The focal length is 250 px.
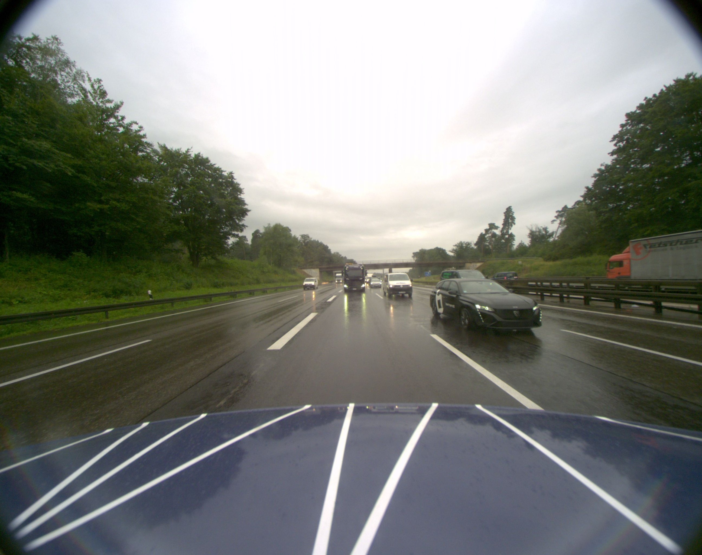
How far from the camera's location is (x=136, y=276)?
793 inches

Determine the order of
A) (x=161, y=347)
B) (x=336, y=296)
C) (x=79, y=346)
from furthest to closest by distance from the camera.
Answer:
(x=336, y=296)
(x=79, y=346)
(x=161, y=347)

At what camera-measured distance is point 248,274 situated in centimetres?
3879

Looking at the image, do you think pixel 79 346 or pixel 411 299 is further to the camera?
pixel 411 299

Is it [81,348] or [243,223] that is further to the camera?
[243,223]

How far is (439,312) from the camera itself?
9.01 meters

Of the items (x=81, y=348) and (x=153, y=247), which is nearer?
(x=81, y=348)

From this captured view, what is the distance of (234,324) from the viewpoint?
968cm

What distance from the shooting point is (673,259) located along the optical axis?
17598 mm

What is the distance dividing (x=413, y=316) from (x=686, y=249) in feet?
70.9

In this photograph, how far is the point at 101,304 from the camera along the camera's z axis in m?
13.3

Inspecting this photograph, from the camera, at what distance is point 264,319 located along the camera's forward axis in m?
10.9

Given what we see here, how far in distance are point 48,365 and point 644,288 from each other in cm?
1780

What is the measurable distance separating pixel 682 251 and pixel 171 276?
3926 centimetres

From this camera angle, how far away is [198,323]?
408 inches

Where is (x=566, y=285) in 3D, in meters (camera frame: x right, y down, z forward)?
(10.89, 0.25, 12.54)

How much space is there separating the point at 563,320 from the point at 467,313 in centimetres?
444

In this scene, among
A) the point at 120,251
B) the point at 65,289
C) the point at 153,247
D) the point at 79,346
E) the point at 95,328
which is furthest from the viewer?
the point at 120,251

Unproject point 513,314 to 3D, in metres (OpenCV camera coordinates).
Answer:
(4.26, 0.90, 6.52)

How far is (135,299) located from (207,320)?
8717mm

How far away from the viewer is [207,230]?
3113cm

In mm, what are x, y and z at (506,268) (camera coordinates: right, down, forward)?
(38962, -2981, 62309)

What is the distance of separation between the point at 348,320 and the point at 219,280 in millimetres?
21723
